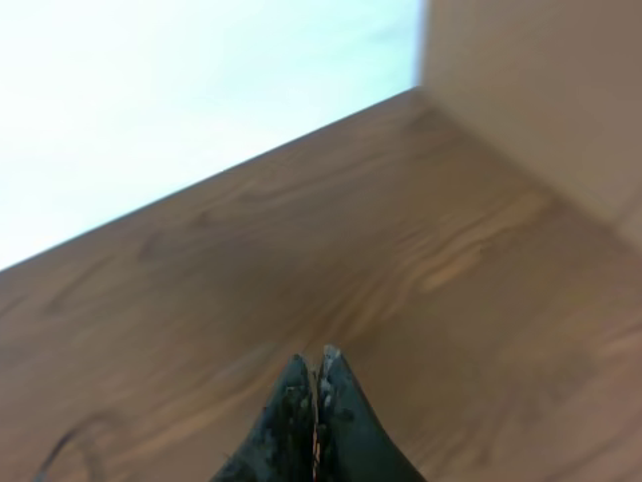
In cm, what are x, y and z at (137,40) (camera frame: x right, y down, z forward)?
(-21.5, -23.3, 49.4)

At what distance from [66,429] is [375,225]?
0.450m

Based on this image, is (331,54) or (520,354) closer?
(520,354)

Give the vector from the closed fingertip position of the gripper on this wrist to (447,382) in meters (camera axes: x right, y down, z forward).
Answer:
(0.142, 0.120, 0.386)

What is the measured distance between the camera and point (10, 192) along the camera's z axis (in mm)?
526

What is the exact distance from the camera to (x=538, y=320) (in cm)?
52.3

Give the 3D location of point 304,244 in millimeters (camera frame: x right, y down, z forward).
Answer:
(-24, 5, 605)

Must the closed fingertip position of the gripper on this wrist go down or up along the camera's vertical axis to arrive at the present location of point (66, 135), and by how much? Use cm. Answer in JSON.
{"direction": "up", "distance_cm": 16.4}

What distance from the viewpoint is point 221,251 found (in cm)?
60.3

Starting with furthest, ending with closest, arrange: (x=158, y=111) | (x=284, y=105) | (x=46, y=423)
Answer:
(x=284, y=105) → (x=158, y=111) → (x=46, y=423)

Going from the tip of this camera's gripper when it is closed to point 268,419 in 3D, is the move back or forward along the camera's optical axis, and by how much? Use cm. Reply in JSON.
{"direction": "back", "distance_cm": 2.4}

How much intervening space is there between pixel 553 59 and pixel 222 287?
1.684 ft

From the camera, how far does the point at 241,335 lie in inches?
20.61

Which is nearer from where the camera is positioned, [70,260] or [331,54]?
[70,260]

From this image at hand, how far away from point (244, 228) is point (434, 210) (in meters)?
0.276

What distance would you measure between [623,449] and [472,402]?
0.144m

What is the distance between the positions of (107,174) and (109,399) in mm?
295

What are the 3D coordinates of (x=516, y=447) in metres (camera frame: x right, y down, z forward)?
(0.195, 0.206, 0.439)

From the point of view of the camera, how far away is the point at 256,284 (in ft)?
1.859

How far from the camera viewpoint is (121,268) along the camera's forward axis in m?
0.590

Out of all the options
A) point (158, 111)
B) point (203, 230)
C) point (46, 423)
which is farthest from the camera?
point (203, 230)

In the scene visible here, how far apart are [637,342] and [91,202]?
0.711 metres

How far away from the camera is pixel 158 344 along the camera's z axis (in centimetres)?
51.9

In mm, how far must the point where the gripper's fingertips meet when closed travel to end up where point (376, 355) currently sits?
425

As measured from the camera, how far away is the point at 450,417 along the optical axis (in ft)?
1.506

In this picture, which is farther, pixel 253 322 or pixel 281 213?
pixel 281 213

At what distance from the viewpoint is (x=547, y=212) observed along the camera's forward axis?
24.61 inches
